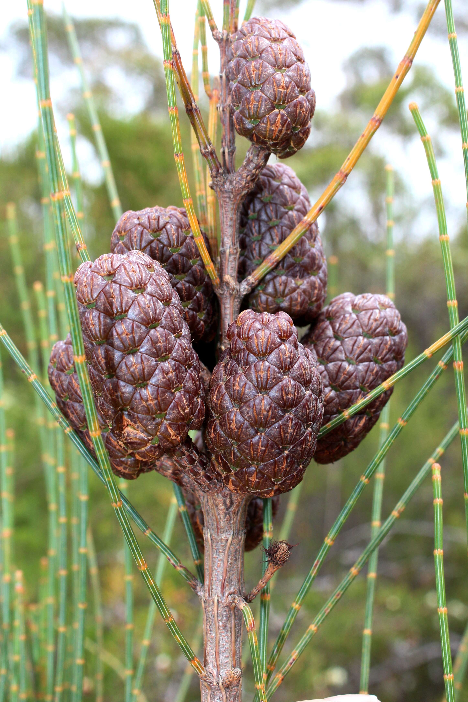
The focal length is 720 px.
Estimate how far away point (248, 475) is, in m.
0.103
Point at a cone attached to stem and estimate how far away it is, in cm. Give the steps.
Location: (355, 364)
Edges: (337, 460), (367, 293)
Span in pixels = sqrt((367 - 337)^2 + (460 - 293)^2) = 170 px
Actual span ≈ 2.8 cm
Distance from the camera = focal length * actual span / span in pixels = 720 * 2.8 / 170 = 11.9 cm
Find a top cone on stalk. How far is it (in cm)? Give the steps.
Location: (269, 87)
Edges: (257, 17), (283, 157)
Span in pixels = sqrt((283 - 257)^2 + (157 - 17)^2) = 142 px
Actual span ≈ 2.1 cm
Distance from the camera = focal length * actual span / span in pixels = 720 * 2.1 / 142 = 10.6 cm
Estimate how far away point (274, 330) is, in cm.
10.1
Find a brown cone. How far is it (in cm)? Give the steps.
Location: (139, 354)
Edges: (112, 254), (165, 452)
Span in pixels = sqrt((165 - 112)^2 + (452 - 254)^2) = 205 px
Actual span ≈ 2.8 cm
Distance from the camera = focal length * actual span / span in pixels = 720 * 2.8 / 205 = 9.8 cm
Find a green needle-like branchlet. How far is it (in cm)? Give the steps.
Location: (380, 472)
Edges: (363, 691), (389, 165)
Span in pixels = sqrt((389 - 363)^2 + (691 - 165)^2) = 527 px
Actual span ≈ 10.4 cm
Distance from the camera = focal length * actual span / span in pixels = 720 * 10.4 / 527 = 14.2 cm
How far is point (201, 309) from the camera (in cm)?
11.6
